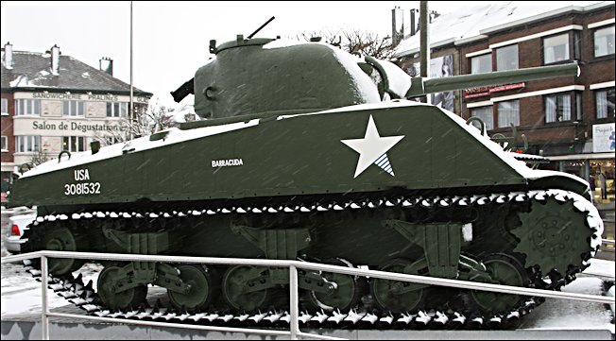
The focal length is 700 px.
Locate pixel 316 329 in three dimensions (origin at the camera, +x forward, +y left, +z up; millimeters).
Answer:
(7969, -91, -1807)

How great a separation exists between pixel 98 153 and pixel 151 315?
7.71 feet

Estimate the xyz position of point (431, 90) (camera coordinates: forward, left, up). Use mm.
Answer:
(10727, -1890, 1231)

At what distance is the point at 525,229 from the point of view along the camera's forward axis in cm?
763

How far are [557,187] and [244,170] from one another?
11.8 feet

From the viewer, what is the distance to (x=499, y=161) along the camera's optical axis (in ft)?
24.7

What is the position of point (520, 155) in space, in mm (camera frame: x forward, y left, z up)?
(9695, -2938, 209)

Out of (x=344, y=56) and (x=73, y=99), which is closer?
(x=344, y=56)

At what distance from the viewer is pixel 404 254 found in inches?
342

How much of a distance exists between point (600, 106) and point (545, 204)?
23935 mm

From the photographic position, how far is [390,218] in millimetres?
8172

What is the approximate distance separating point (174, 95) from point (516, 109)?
79.0ft

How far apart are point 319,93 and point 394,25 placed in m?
13.8

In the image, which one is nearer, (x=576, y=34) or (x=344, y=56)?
(x=344, y=56)

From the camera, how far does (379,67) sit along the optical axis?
1002 centimetres

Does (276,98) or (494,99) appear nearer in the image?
(276,98)

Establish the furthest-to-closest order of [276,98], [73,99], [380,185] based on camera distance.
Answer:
[73,99], [276,98], [380,185]

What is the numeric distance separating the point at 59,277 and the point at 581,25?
25.7m

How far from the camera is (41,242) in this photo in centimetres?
937

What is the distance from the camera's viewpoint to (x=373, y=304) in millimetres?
8359

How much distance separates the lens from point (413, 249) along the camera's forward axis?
8641mm

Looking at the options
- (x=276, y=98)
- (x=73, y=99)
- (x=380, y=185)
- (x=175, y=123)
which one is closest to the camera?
(x=380, y=185)

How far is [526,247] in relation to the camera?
7629 mm
